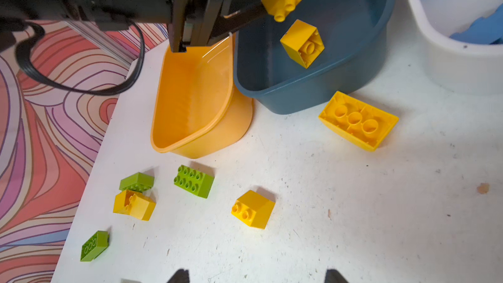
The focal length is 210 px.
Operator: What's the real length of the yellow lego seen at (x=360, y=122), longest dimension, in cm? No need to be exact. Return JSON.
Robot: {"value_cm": 6}
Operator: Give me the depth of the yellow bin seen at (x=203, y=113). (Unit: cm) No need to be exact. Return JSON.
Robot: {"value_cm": 38}
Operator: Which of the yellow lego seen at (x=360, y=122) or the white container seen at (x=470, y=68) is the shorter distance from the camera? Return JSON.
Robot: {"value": "white container"}
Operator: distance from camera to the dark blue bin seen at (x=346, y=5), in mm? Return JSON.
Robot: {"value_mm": 270}
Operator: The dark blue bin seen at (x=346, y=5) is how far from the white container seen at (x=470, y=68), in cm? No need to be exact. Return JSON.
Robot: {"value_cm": 19}
